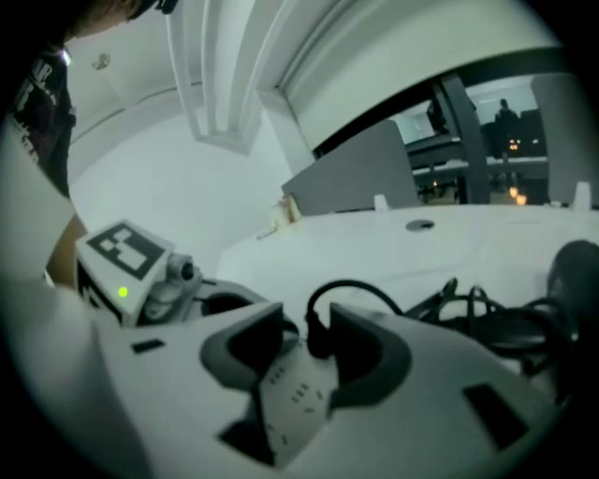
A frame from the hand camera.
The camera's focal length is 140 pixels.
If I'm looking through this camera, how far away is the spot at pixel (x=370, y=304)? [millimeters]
155 mm

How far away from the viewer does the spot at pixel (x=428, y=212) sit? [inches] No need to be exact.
11 in

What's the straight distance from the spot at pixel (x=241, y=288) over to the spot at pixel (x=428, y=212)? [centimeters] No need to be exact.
43 cm

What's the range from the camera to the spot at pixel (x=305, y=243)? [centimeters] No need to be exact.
46 cm

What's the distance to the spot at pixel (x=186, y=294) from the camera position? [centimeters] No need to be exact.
10 cm

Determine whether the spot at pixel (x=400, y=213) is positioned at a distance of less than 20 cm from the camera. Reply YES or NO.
NO

